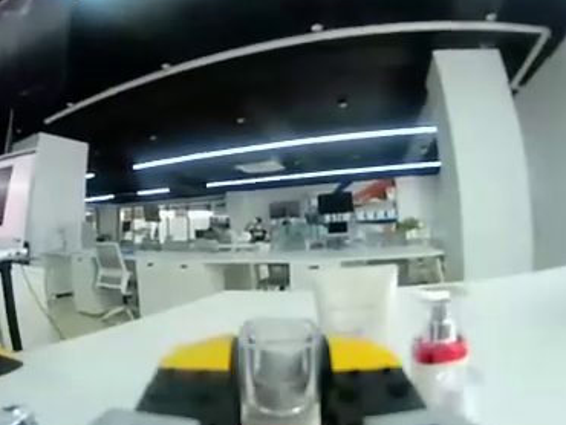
Query: Please verify whether the lens is less than 3 m from the spot at pixel column 144, row 14. Answer yes or no.
Result: yes
Query: What is the depth value of the spot at pixel column 502, row 413?
Result: 0.23 m
Query: What's the depth of the spot at pixel column 453, row 268 in this frame?
Result: 2.58 m
Query: camera to the spot at pixel column 195, row 228 distance pls
Result: 4.64 m
